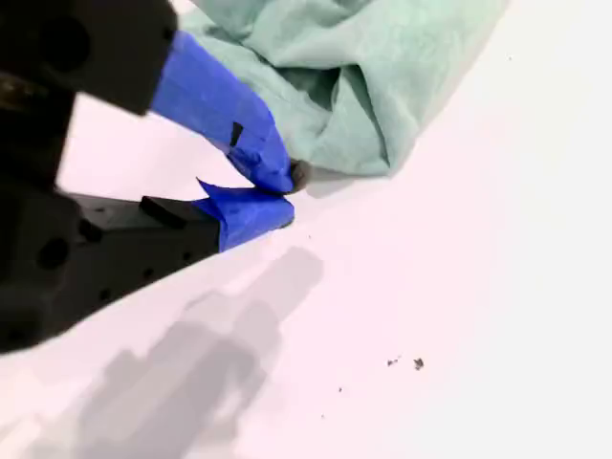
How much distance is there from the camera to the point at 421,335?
0.139 m

